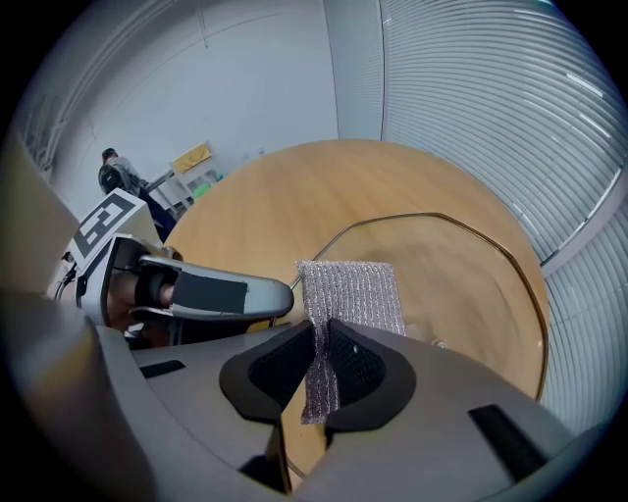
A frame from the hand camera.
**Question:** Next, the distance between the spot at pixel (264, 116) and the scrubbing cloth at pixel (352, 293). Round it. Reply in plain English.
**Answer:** From the spot at pixel (264, 116) to the scrubbing cloth at pixel (352, 293) it is 218 centimetres.

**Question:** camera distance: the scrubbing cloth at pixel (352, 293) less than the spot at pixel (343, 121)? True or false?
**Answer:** True.

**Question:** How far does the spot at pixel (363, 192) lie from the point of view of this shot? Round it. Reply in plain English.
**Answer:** The spot at pixel (363, 192) appears at a camera distance of 30 centimetres.

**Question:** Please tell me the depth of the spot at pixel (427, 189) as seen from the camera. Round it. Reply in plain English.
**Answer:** From where the picture was taken, the spot at pixel (427, 189) is about 29 centimetres away.

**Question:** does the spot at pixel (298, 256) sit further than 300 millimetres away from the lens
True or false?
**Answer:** False.

